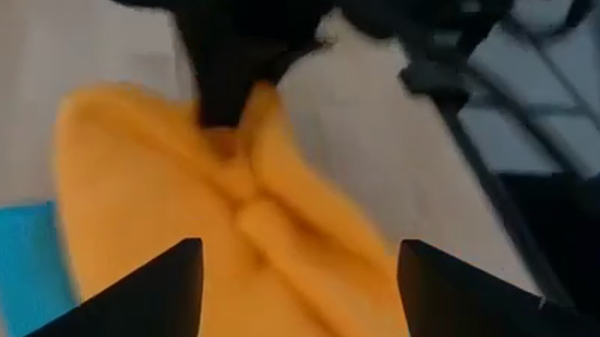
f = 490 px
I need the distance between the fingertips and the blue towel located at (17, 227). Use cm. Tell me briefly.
About 16.1cm straight-line.
